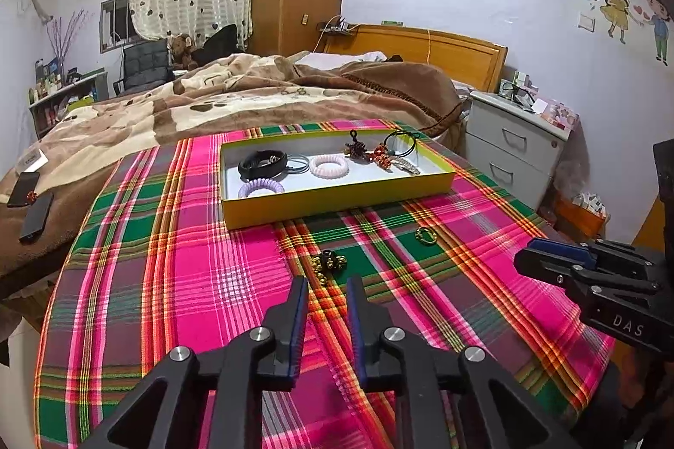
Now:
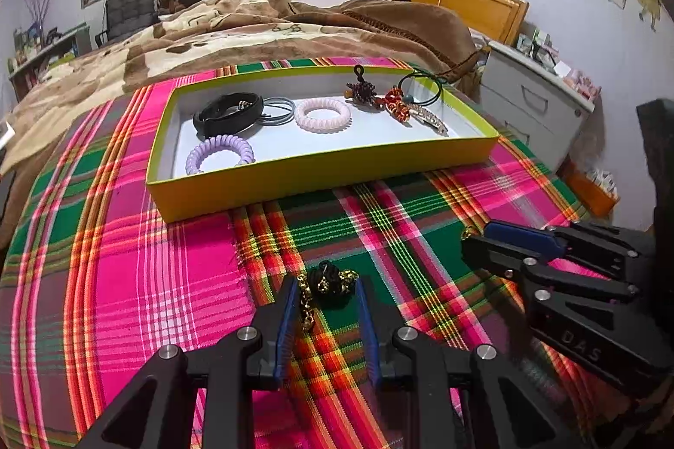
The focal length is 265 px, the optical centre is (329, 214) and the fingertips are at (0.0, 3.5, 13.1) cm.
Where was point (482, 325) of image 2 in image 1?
[439, 285]
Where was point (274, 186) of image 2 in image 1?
[300, 208]
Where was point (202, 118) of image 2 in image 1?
[246, 167]
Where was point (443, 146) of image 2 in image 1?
[412, 181]
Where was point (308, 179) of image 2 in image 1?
[321, 204]
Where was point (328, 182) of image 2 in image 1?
[334, 207]
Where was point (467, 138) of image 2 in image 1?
[429, 174]
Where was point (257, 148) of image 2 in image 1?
[286, 187]
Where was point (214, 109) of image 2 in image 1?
[252, 161]
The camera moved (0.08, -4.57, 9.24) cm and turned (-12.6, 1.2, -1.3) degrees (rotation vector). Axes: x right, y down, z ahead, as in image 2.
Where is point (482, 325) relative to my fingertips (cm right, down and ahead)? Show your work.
In image 1: (439, 285)
Lens distortion: too large to triangulate
Estimated depth: about 12.2 cm
Right of the camera: about 8.7 cm
Down from the camera: about 6.3 cm
From the fingertips = (right, down, depth) - fingertips = (8.7, 6.3, 12.2) - (0.0, 3.5, 13.1) = (8.7, 2.8, -0.9) cm
Would closing now pinch that exact spot? no
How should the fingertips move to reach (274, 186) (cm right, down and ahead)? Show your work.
In image 1: (300, 208)
Lens distortion: small
Corrected for the turn = (300, 208) rotated by (12.6, -1.2, 1.3) degrees = (294, 148)
Parallax in y = 148 - 186 = -38 px
Pixels from centre = 148 - 214 = -66 px
Depth = (focal length * move down - pixels from centre * move ahead) / parallax = (265 * (-4.57) - (-66) * 9.24) / (-38) = (-1211.05 - (-609.84)) / (-38) = -601.21 / (-38) = 15.8 cm
Right of the camera = (x - centre x) * depth / focal length = (274 - 329) * 15.8 / 265 = -3.3 cm
Down from the camera = (y - centre y) * depth / focal length = (186 - 214) * 15.8 / 265 = -1.7 cm
From the fingertips = (right, down, depth) - fingertips = (-3.3, -1.7, 15.8) - (0.0, 3.5, 13.1) = (-3.3, -5.2, 2.7) cm
Would closing now pinch that exact spot? no
